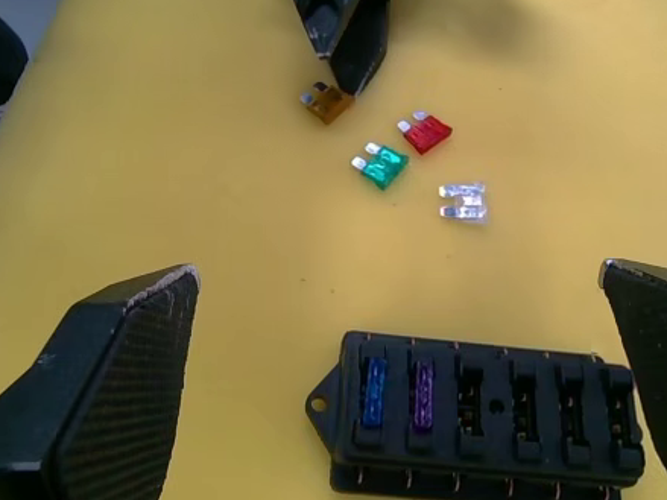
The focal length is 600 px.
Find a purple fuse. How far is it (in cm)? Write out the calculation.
Pixel: (424, 368)
Endpoints: (422, 431), (424, 362)
Size in the image = √((424 − 422)² + (431 − 362)²) = 69 px
True size ≈ 2.0 cm
Distance from the camera = focal length × true size ÷ size in the image = 600 × 2.0 ÷ 69 = 17.4 cm
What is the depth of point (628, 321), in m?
0.097
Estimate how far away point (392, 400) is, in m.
0.179
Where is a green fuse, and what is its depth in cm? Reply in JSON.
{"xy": [386, 163], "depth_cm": 24.2}
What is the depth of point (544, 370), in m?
0.187
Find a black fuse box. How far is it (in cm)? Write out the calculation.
Pixel: (420, 418)
Endpoints: (308, 407), (639, 437)
Size in the image = √((639 − 308)² + (437 − 407)²) = 332 px
True size ≈ 10.3 cm
Distance from the camera = focal length × true size ÷ size in the image = 600 × 10.3 ÷ 332 = 18.6 cm
